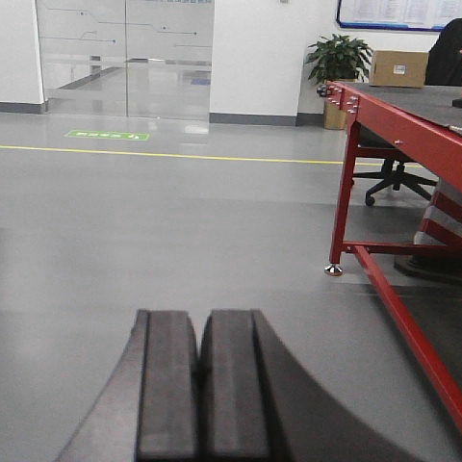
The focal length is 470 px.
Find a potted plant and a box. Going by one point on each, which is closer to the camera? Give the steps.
Potted plant: pixel (341, 57), depth ~ 468.7 cm
Box: pixel (393, 67), depth ~ 211.2 cm
Compare the depths: 211.2 < 468.7
Closer to the camera: box
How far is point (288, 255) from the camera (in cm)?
225.8
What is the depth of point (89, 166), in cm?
346.5
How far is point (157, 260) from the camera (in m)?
2.162
